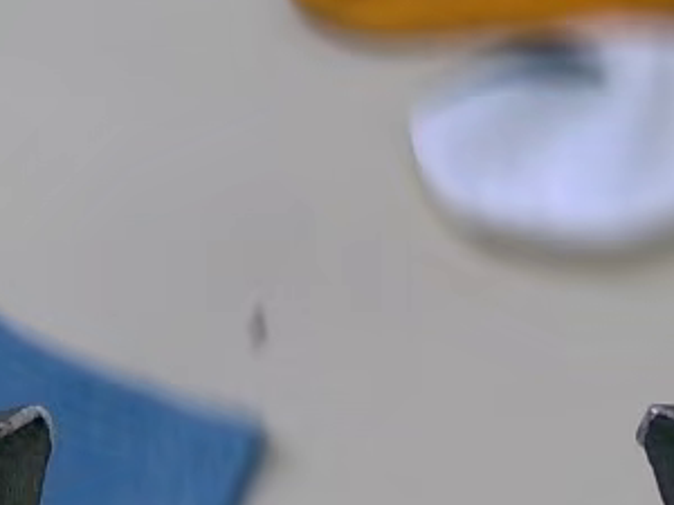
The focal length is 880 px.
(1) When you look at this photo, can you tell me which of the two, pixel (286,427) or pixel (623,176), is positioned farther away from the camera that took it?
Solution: Pixel (623,176).
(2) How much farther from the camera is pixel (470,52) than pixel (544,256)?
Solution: 1.8 inches.
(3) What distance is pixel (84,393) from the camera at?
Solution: 6.8 inches.
